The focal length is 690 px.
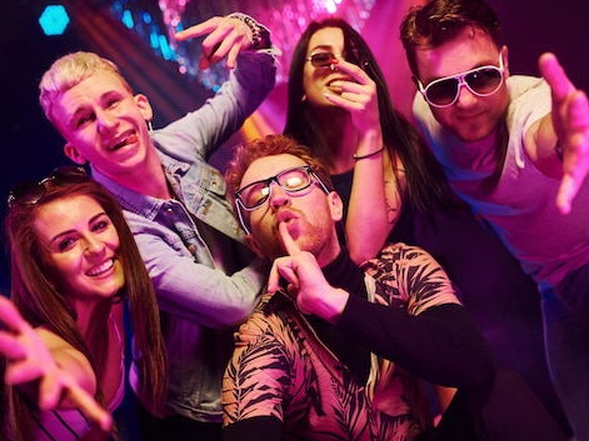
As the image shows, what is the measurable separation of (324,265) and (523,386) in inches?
29.4

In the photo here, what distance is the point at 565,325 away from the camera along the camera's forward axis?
2926mm

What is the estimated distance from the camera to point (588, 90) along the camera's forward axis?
3824 millimetres

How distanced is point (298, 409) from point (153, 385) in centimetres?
51

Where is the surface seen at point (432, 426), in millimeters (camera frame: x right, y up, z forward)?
(486, -729, 2421)

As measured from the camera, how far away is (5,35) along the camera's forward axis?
4544 millimetres

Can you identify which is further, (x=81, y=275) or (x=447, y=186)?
(x=447, y=186)

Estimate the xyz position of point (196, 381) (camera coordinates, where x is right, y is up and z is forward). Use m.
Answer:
(-0.37, -0.61, 2.59)

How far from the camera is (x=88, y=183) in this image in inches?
91.6

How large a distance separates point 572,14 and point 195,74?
7.31 feet

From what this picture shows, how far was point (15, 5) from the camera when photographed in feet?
14.3

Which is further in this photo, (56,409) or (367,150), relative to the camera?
(367,150)

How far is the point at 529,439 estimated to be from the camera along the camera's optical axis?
1907mm

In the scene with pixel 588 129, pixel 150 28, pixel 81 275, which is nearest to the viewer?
pixel 588 129

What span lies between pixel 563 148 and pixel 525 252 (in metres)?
0.94

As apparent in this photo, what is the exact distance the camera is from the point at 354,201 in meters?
2.58

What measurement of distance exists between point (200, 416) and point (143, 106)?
4.08ft

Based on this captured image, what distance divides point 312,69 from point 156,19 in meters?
1.61

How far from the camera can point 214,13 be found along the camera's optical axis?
4.11 m

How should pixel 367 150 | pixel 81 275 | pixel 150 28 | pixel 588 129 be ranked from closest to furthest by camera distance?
pixel 588 129
pixel 81 275
pixel 367 150
pixel 150 28

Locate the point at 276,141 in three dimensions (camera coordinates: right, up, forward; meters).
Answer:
(-0.07, 0.30, 2.63)

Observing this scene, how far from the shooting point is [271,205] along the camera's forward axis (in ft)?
7.85

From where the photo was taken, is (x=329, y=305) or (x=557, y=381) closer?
(x=329, y=305)
